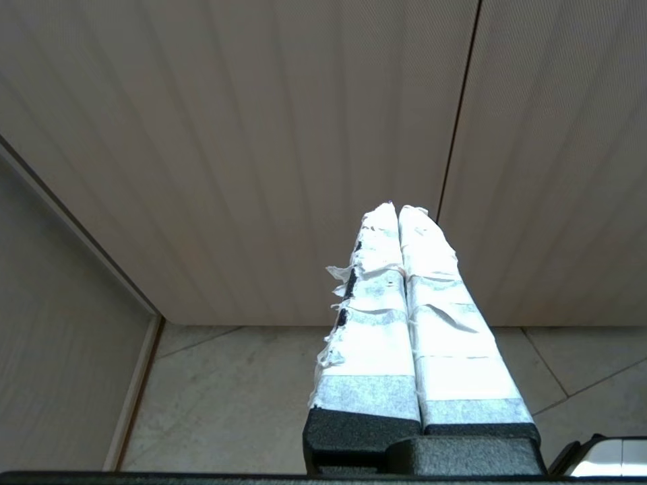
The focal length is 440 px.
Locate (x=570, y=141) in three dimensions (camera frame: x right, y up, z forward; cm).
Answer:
(22.4, 9.2, 37.8)

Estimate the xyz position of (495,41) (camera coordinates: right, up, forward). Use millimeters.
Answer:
(126, 147, 309)

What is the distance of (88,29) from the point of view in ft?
1.084

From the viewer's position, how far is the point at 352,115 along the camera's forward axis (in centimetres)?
37.6

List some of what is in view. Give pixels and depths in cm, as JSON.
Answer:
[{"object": "closed cabinet doors", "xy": [265, 134], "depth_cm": 40.2}]

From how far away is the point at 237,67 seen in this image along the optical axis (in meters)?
0.346

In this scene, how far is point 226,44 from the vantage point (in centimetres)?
33.1

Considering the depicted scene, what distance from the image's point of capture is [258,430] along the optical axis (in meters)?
0.704

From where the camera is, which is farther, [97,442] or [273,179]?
[97,442]

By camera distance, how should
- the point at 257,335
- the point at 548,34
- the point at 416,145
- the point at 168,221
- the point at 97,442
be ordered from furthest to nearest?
the point at 257,335
the point at 97,442
the point at 168,221
the point at 416,145
the point at 548,34

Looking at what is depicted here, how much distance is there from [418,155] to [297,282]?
0.291 metres

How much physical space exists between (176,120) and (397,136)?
19.6 centimetres

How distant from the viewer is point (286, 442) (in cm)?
68.6

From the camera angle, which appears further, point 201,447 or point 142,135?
point 201,447

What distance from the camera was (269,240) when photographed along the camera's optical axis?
0.546 metres

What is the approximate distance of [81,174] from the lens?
468mm

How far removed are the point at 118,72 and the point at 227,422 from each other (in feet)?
1.828

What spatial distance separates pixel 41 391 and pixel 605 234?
2.309 feet
